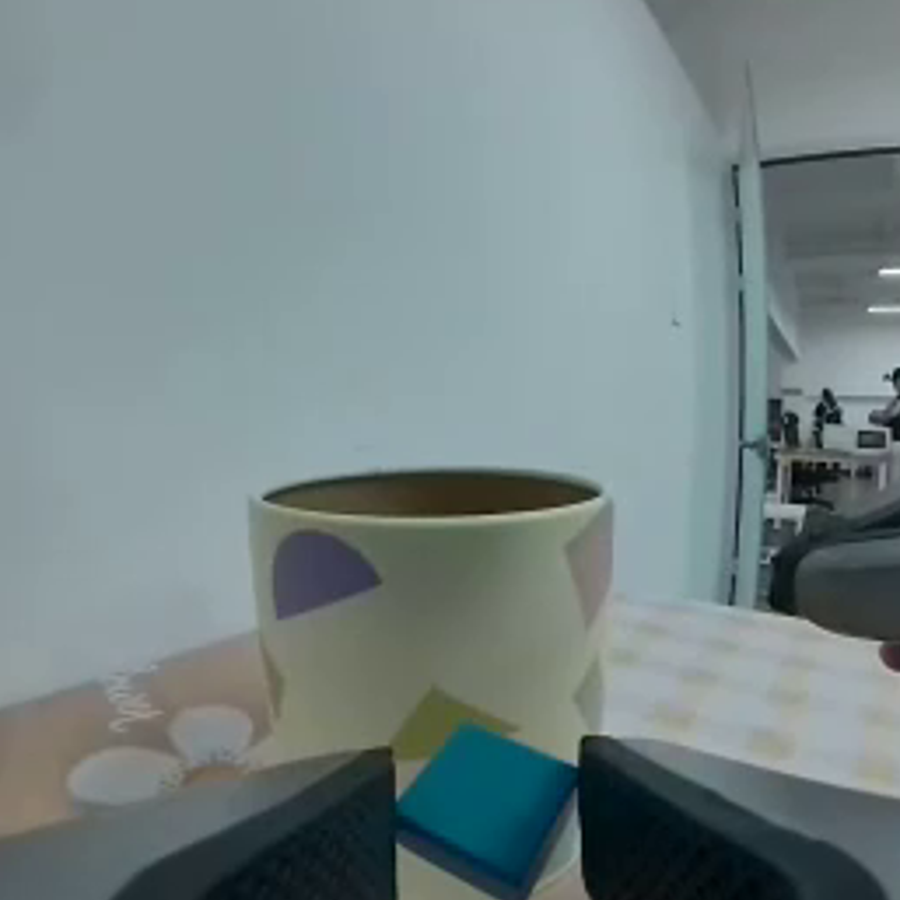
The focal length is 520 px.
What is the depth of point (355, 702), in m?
0.185
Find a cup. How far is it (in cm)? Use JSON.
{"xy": [435, 600], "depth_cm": 17.9}
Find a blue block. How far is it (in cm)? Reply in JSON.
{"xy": [481, 814], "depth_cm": 10.4}
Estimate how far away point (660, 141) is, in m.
1.508
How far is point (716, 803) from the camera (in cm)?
7.1
